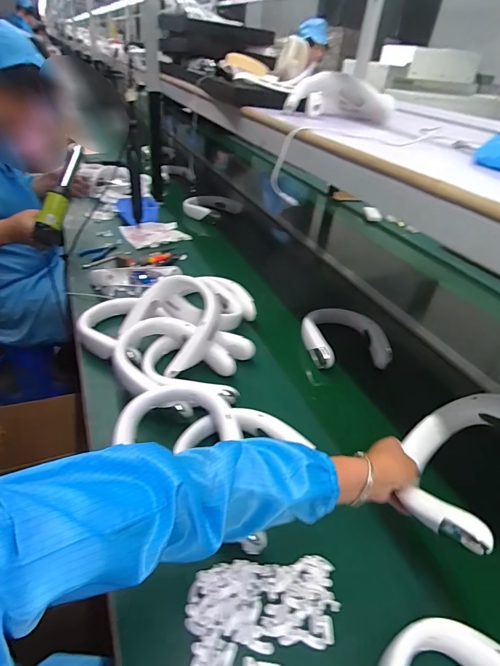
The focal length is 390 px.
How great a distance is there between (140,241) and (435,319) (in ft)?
5.339

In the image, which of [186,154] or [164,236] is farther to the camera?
[186,154]

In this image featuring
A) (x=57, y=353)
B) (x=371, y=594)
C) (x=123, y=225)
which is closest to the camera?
(x=371, y=594)

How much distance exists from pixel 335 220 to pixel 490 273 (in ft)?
2.541

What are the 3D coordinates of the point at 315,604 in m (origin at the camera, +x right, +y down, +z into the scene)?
(0.082, 0.338, 0.483)

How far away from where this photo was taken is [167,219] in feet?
4.511

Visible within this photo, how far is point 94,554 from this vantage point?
28.1 centimetres

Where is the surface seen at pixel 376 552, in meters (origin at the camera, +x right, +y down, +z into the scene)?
(0.196, 0.339, 0.598)

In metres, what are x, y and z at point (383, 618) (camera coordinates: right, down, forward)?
(0.181, 0.388, 0.527)

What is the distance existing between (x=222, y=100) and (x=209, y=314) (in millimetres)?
494

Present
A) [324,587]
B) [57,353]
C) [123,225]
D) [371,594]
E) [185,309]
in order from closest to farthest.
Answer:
[324,587]
[371,594]
[185,309]
[123,225]
[57,353]

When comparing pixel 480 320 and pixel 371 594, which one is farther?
pixel 480 320

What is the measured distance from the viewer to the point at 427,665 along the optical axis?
44.3cm

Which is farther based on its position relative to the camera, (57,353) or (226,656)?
(57,353)

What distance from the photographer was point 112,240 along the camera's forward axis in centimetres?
117.1

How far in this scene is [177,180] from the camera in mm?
1831

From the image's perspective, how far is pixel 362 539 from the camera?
616mm

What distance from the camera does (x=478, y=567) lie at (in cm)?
54.5

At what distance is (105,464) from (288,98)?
0.785 meters

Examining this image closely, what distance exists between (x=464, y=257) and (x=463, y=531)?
4.749 ft

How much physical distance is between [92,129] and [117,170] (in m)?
1.237

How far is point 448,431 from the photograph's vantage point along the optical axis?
606 mm

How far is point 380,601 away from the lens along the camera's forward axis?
0.545m
